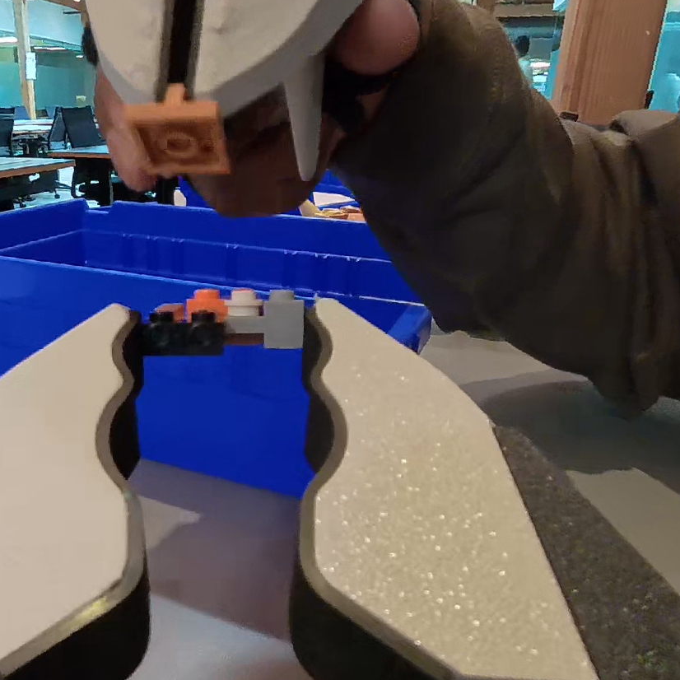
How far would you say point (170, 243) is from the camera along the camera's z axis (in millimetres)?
510

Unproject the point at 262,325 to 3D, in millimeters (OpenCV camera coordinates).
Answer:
(-17, -3, 130)

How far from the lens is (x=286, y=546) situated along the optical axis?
283 mm

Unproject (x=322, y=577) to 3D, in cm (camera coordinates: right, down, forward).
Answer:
(-0.3, 2.6, 7.2)

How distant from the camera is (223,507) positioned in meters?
0.305

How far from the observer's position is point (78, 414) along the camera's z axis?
0.091 metres

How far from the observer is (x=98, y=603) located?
65mm

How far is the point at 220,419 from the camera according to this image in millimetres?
311

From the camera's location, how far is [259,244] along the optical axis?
0.495m

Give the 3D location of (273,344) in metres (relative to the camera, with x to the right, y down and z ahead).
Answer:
(-0.015, 0.001, 0.129)

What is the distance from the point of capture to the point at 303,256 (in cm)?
48.5

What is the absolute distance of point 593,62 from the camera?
5.523 feet
